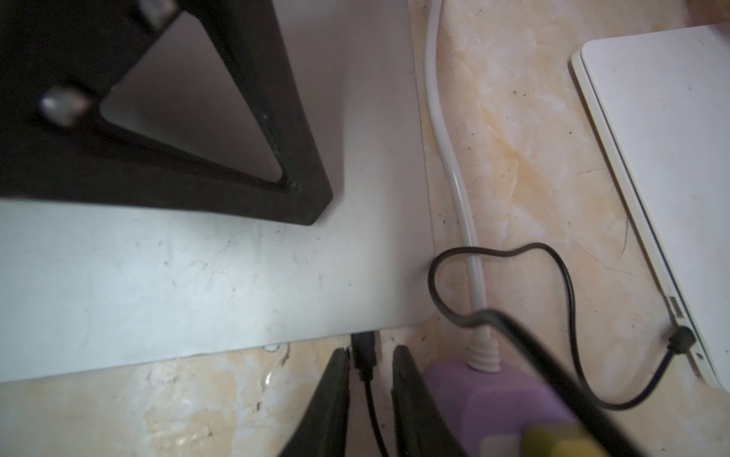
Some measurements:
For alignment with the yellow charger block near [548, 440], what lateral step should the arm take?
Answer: 5.9 centimeters right
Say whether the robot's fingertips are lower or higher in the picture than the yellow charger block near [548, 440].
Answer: higher
